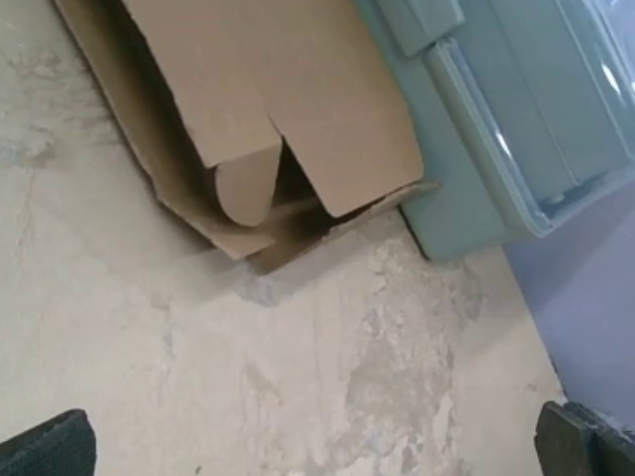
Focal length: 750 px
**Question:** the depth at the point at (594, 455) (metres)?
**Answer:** 0.123 metres

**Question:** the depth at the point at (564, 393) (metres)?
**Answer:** 0.745 metres

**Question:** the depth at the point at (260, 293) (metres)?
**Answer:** 0.498 metres

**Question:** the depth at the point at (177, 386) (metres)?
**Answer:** 0.424 metres

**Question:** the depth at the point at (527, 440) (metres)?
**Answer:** 0.663 metres

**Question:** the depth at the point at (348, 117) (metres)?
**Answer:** 0.523 metres

